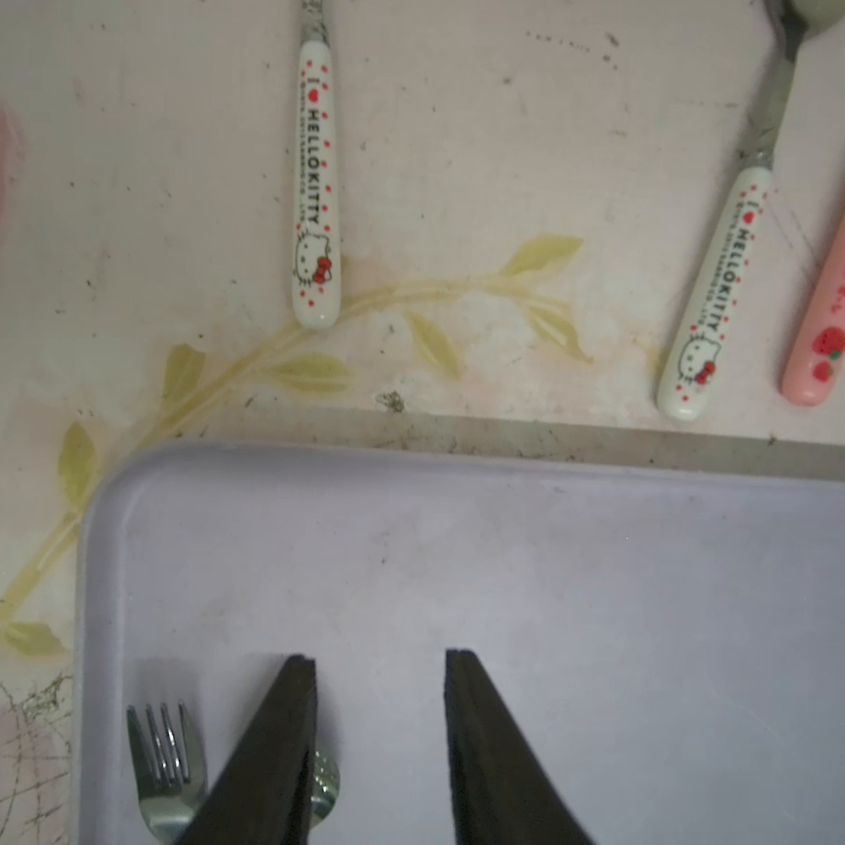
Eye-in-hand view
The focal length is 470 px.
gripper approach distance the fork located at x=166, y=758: 0.03 metres.
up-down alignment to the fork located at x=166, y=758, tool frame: Down 0.09 metres.
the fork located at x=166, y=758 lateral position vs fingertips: Left 0.08 metres.
